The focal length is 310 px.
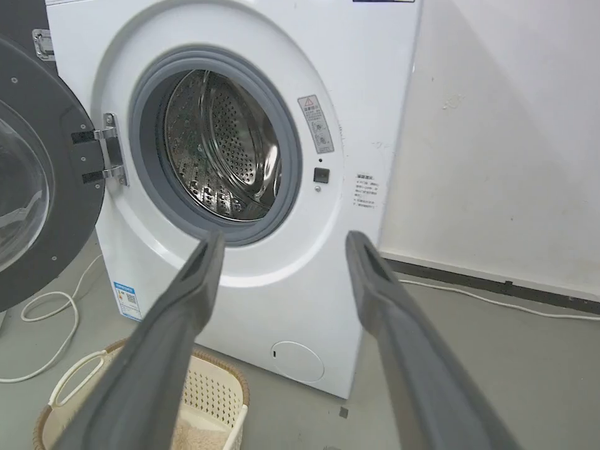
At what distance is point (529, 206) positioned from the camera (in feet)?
2.830

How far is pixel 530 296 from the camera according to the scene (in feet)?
3.148

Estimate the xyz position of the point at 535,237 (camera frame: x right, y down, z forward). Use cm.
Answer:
(65.7, 3.6, 89.0)

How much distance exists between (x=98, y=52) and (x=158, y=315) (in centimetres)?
58.7

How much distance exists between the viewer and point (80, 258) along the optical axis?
3.450 ft

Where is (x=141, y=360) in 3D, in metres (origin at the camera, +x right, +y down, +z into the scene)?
(-0.035, 0.030, 0.065)

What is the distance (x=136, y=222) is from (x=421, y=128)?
0.760 m

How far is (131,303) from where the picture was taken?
2.425 feet

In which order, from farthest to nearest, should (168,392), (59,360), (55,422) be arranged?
1. (59,360)
2. (55,422)
3. (168,392)

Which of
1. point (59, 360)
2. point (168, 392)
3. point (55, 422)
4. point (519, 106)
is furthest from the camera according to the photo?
point (519, 106)

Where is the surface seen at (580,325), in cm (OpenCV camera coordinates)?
(78.2, 28.0, 88.2)

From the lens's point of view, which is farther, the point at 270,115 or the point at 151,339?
the point at 270,115

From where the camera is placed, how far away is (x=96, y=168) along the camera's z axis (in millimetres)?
540

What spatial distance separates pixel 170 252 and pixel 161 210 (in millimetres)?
94

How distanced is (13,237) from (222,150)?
517 millimetres

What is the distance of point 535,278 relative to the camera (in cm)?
93.8

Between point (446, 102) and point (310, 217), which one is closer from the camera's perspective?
point (310, 217)

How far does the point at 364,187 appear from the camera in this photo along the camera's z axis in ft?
1.401

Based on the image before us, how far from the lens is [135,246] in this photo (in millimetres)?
640

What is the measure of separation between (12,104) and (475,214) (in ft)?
3.505

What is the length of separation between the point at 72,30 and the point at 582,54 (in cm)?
103.7

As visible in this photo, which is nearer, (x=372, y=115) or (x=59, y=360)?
(x=372, y=115)

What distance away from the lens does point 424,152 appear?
885 mm
